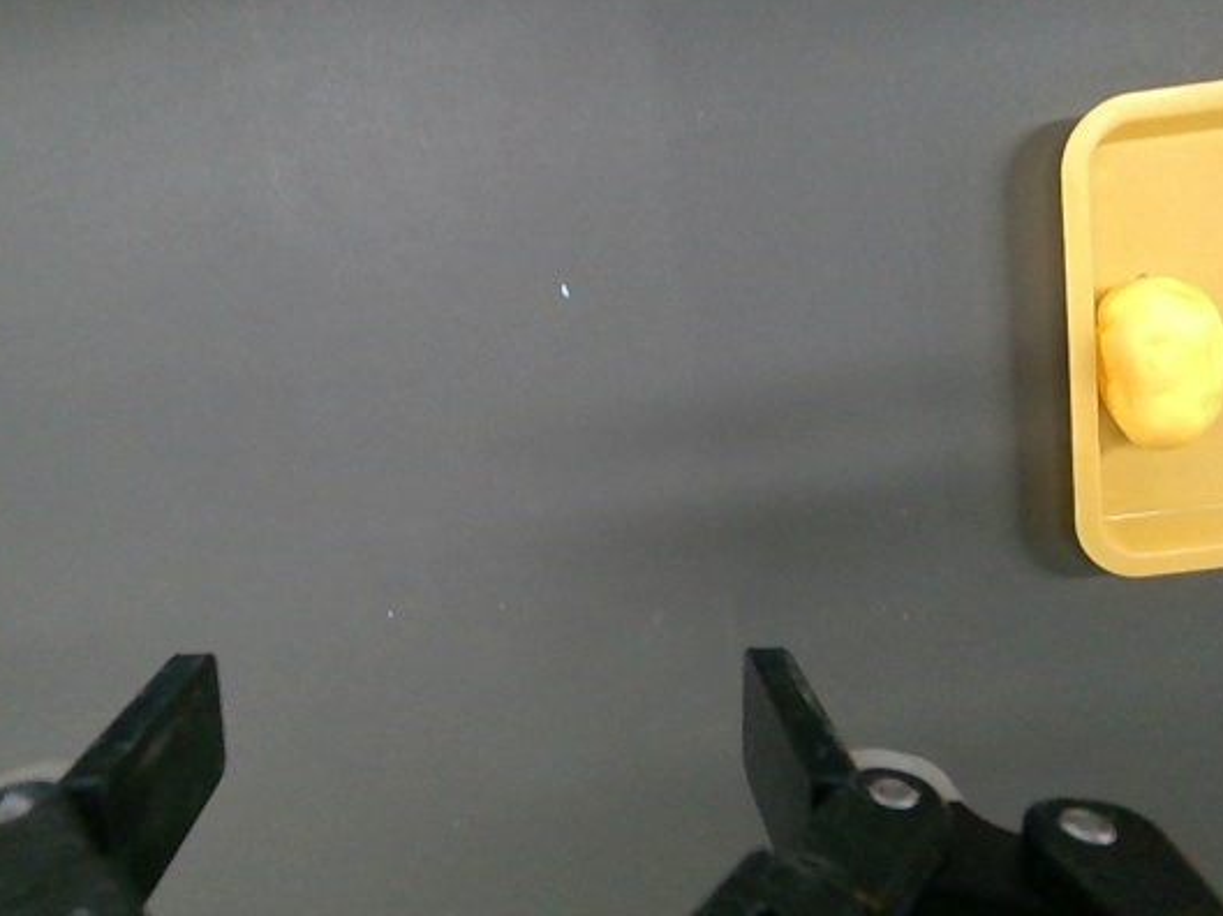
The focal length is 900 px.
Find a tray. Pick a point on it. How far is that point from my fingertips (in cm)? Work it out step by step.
Where the fingertips would meet: at (485, 709), depth ~ 16.4 cm
Tray: at (1080, 362), depth ~ 48.3 cm
Ahead = object depth - fingertip depth = 48.3 - 16.4 = 31.9 cm
Right of the fingertips ~ 30.3 cm
Down from the fingertips ~ -6.7 cm
Straight-line distance = sqrt(ahead**2 + right**2 + down**2) = sqrt(31.9**2 + 30.3**2 + (-6.7)**2) = 44.5 cm
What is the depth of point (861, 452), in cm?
52.0
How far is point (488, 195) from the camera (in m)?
0.502
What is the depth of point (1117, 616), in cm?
53.2
